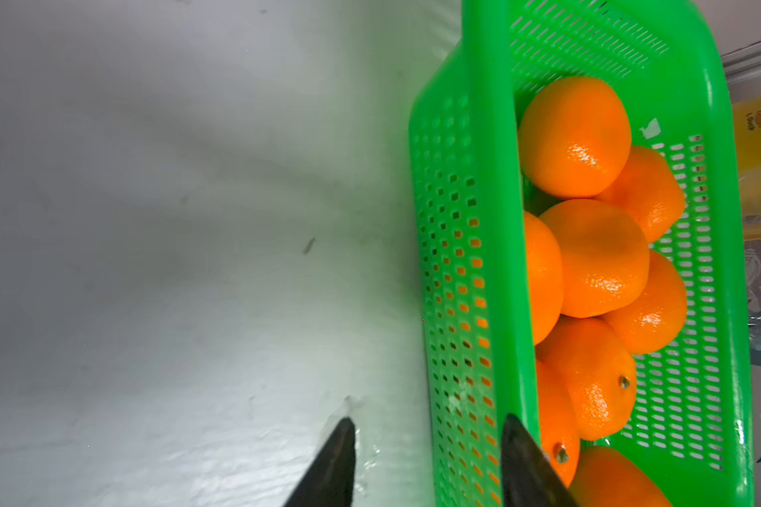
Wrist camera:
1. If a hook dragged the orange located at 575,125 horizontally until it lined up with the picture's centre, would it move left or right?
left
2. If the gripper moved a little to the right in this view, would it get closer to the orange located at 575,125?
yes
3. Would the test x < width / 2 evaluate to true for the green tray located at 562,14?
no
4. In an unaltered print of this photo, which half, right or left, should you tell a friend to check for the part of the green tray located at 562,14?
right
